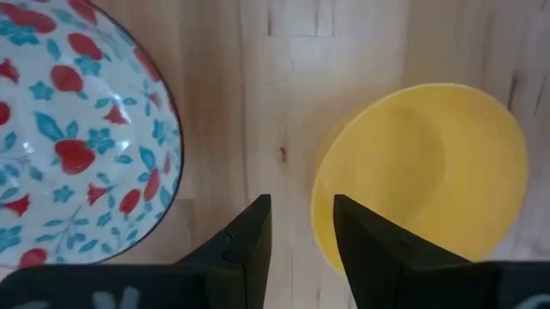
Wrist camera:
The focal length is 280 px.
After a quarter turn to the right, which edge would the floral bowl at (x=78, y=129) be closer to, the top or bottom?
top
Hooking the yellow bowl at (x=421, y=172) and towing it rightward across the picture would take it which way, toward the centre or away from the centre?
away from the centre
Is the claim 'the yellow bowl at (x=421, y=172) is not on the left side of the photo' correct?
yes
